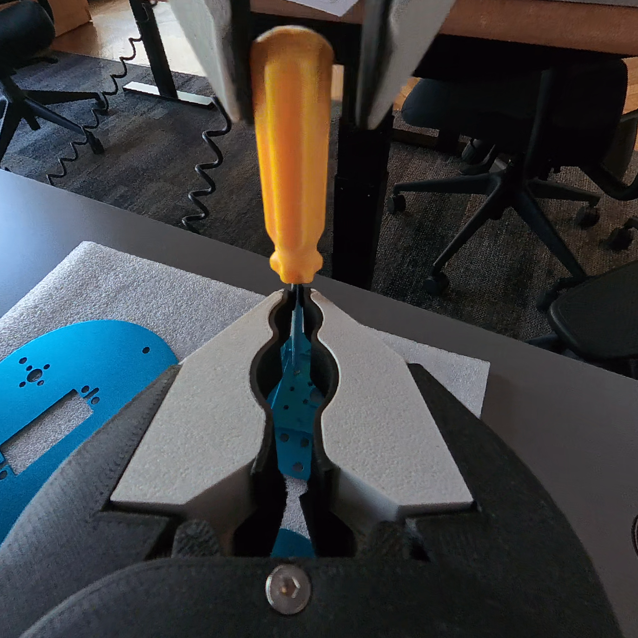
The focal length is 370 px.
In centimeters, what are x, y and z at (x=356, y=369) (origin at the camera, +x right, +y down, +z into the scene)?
(0.9, 1.3, 9.4)

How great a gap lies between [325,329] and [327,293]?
128 mm

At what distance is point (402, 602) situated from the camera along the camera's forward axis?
0.048 m

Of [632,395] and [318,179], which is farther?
[632,395]

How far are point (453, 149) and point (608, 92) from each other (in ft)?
2.262

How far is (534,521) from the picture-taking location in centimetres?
6.3

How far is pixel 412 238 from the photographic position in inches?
51.12

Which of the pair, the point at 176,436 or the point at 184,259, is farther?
the point at 184,259

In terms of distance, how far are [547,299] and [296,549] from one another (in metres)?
1.153

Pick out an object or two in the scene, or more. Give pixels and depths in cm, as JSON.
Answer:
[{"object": "screwdriver", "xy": [291, 152], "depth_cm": 9.1}, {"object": "blue bracket", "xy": [296, 408], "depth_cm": 18.3}]

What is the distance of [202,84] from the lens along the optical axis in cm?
203.5

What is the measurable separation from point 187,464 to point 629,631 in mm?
174

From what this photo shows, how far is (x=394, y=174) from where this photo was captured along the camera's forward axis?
1.521m

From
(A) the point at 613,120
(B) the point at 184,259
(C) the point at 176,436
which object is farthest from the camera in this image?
(A) the point at 613,120

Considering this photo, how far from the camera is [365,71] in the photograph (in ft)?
0.261

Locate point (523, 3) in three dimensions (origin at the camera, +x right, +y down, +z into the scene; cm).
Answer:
(17.7, -27.6, 34.4)

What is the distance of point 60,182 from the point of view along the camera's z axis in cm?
154.7

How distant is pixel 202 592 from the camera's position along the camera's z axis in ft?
0.158
